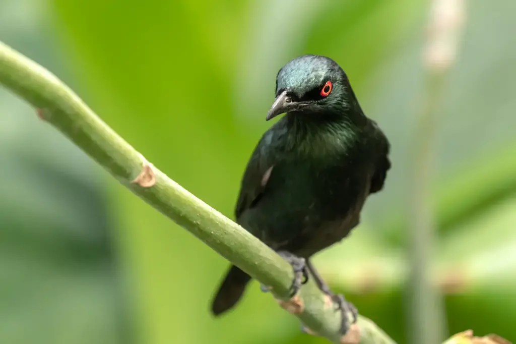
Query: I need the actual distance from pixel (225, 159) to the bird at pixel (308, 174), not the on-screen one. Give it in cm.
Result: Roughly 9.8 centimetres
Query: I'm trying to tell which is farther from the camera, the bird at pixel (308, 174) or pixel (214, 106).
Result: Pixel (214, 106)
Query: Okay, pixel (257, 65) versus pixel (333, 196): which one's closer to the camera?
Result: Pixel (333, 196)
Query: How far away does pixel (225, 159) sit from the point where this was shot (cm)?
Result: Roughly 55.6 centimetres
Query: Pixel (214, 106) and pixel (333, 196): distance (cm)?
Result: Roughly 11.7 centimetres
